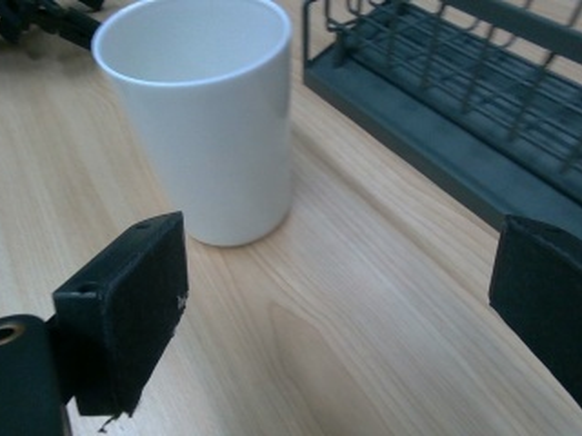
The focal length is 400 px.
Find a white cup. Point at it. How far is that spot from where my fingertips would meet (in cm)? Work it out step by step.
Where the fingertips would meet: at (330, 240), depth ~ 11.2 cm
White cup: at (191, 55), depth ~ 18.4 cm
Forward = object depth - fingertip depth = 18.4 - 11.2 = 7.2 cm
Right of the fingertips ~ -5.9 cm
Down from the fingertips ~ -8.2 cm
Distance = sqrt(forward**2 + right**2 + down**2) = sqrt(7.2**2 + (-5.9)**2 + (-8.2)**2) = 12.4 cm
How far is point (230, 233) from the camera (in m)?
0.195
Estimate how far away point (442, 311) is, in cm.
18.5
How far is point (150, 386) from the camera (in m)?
0.167
